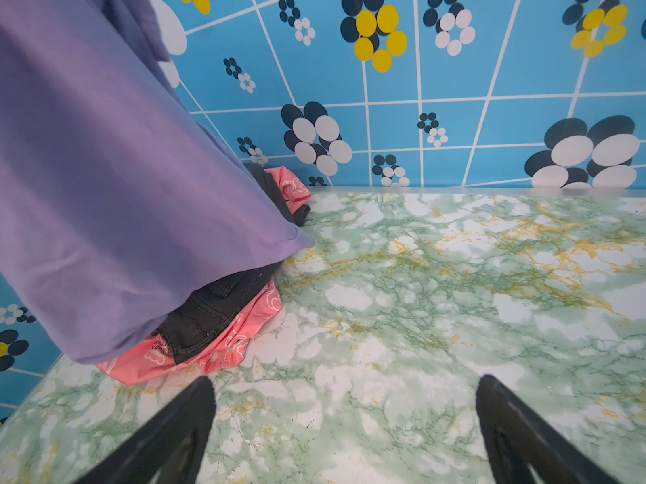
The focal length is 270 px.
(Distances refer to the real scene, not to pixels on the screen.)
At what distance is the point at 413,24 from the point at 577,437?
530 millimetres

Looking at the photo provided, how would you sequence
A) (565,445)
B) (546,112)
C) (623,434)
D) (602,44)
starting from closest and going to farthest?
(565,445) < (623,434) < (602,44) < (546,112)

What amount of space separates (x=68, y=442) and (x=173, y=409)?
557 millimetres

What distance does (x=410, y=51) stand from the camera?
415mm

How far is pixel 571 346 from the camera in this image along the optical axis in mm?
317

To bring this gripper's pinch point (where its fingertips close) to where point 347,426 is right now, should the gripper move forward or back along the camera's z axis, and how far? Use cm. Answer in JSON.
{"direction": "forward", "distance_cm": 24.9}

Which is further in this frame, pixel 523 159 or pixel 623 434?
pixel 523 159

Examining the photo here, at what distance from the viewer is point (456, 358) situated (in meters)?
0.349

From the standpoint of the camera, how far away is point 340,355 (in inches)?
15.75

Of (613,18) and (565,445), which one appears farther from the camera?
(613,18)

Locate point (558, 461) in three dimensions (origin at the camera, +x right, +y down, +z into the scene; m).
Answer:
(0.056, 0.049, 0.062)

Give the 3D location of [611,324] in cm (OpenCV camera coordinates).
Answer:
(36.2, 9.8, 31.6)

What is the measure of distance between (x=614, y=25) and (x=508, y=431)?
503 mm

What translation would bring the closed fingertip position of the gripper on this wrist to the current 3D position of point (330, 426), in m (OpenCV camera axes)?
(0.006, 0.172, 0.256)

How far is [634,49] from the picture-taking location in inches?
12.49

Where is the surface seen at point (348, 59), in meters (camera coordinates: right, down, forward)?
(0.046, -0.296, 0.458)

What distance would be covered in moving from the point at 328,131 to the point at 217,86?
0.835 ft

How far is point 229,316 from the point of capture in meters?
0.445

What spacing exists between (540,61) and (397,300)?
15.35 inches

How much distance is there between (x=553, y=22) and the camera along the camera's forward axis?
0.330 meters

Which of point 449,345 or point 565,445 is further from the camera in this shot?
point 449,345

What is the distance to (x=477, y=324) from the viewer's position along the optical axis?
14.43 inches

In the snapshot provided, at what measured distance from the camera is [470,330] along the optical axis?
364 millimetres

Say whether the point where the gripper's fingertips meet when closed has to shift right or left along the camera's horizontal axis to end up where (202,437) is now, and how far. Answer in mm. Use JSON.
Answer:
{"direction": "left", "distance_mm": 43}

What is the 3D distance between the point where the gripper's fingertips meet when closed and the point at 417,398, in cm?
30.0

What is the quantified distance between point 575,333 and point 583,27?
0.374 meters

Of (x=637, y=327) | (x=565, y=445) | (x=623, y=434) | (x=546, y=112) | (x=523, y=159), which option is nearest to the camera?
(x=565, y=445)
